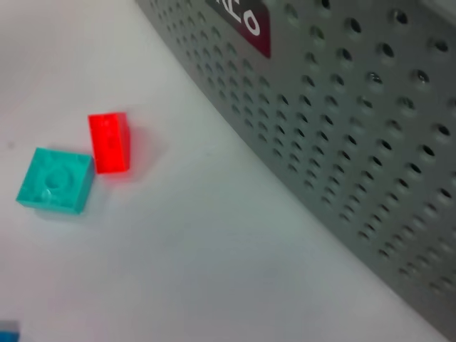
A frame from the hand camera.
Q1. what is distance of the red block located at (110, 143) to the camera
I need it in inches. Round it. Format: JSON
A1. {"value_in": 9}

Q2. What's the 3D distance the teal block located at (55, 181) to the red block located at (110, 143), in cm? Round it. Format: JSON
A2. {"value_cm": 3}

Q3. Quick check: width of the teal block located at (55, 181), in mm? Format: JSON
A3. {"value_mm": 33}

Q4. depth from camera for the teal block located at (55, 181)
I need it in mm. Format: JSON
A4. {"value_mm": 226}

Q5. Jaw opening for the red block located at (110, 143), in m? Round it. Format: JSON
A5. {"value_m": 0.02}

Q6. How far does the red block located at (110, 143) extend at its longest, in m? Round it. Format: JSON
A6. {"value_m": 0.03}

